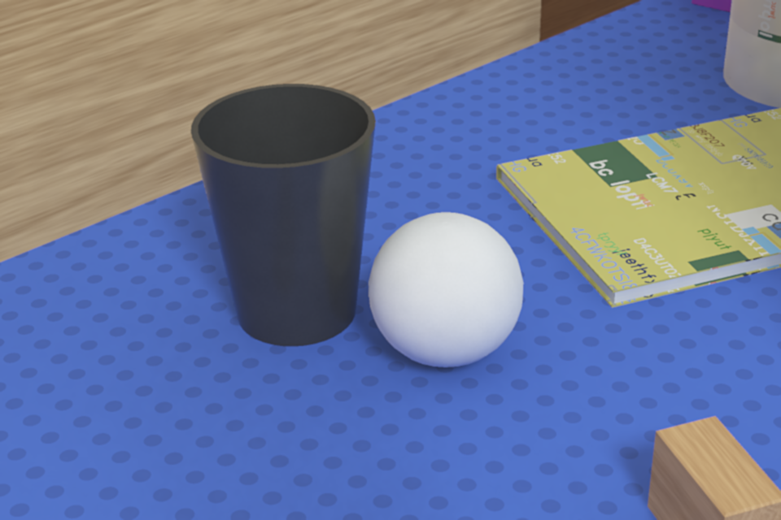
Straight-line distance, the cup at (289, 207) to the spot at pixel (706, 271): 21.0 cm.
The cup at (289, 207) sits 56.4 cm from the camera.
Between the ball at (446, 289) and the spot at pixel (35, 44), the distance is 50.4 cm.
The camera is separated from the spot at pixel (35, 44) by 95.0 cm.
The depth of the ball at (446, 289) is 55.7 cm.
